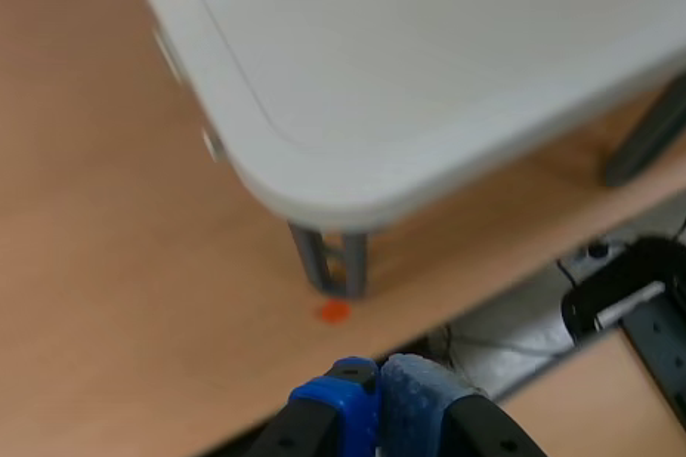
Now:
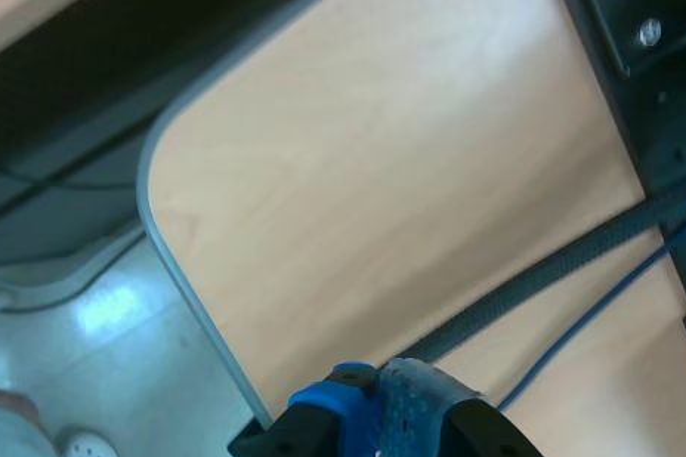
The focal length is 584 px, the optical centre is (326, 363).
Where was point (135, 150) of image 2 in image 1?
hidden
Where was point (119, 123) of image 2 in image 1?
hidden
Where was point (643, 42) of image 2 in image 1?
out of view
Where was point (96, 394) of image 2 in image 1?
out of view
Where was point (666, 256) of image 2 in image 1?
out of view
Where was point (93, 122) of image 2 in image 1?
hidden
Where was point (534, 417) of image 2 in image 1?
out of view
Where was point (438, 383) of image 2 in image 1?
on the gripper
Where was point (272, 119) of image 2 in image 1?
out of view
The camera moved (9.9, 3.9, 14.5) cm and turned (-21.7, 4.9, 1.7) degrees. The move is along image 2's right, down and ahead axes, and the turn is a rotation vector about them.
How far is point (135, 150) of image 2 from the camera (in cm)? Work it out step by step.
Match in image 1: hidden, so can't triangulate
Depth by eye ~ 61.9 cm
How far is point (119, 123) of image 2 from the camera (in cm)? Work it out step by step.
Match in image 1: hidden, so can't triangulate
Depth by eye ~ 51.7 cm
